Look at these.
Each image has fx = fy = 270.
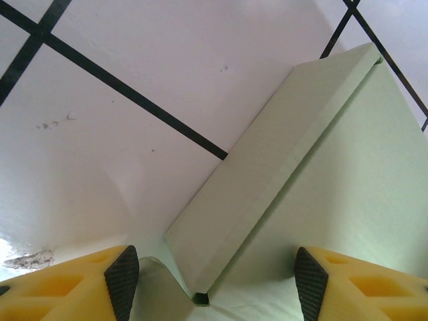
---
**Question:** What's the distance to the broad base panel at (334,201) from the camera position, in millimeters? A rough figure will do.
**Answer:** 97

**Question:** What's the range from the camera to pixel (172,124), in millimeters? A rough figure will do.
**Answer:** 107

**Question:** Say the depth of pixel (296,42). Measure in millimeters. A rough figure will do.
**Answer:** 124

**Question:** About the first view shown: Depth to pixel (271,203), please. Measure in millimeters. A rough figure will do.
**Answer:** 87

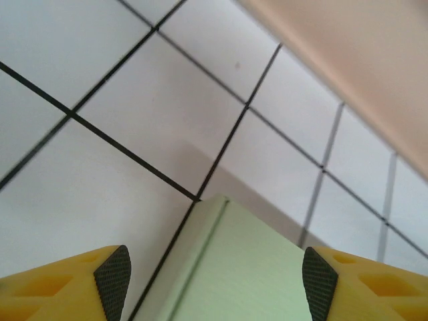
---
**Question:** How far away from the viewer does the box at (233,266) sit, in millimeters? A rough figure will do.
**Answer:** 144

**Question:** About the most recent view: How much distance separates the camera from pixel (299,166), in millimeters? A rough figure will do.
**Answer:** 246

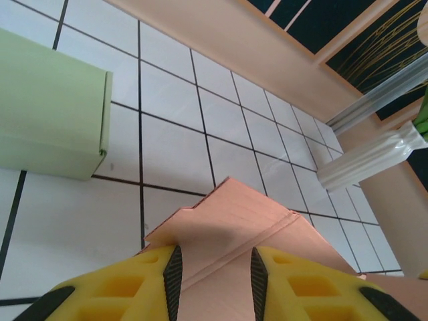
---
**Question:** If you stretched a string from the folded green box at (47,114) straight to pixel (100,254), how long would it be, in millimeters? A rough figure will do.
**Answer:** 117

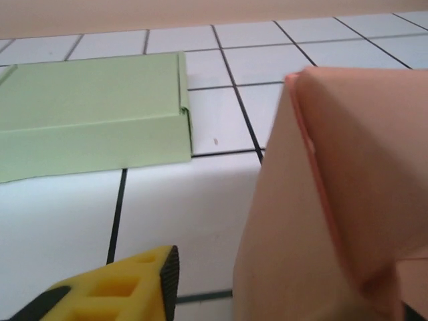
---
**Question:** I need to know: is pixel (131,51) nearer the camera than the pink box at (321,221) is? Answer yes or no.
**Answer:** No

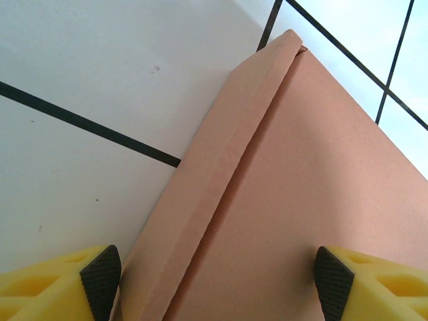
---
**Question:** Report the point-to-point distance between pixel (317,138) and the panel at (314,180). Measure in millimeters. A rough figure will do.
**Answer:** 16

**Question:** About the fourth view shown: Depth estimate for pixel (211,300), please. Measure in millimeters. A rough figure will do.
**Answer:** 126

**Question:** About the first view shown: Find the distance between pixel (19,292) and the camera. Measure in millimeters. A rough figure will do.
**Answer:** 62

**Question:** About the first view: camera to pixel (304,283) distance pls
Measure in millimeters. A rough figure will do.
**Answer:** 85

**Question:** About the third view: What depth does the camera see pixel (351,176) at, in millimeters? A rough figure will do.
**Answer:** 493

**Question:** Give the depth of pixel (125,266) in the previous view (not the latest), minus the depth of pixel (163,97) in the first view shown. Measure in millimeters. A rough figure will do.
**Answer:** -30

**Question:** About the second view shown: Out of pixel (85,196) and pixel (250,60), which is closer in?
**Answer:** pixel (85,196)

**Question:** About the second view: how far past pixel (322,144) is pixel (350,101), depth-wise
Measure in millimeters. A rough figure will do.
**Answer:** 46

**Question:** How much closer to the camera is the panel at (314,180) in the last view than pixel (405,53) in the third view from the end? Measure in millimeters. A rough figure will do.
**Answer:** 537

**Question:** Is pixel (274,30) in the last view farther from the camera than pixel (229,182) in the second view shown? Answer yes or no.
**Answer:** No

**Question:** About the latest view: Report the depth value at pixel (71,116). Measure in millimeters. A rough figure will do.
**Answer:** 93

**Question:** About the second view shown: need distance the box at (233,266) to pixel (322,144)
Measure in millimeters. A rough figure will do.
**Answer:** 177

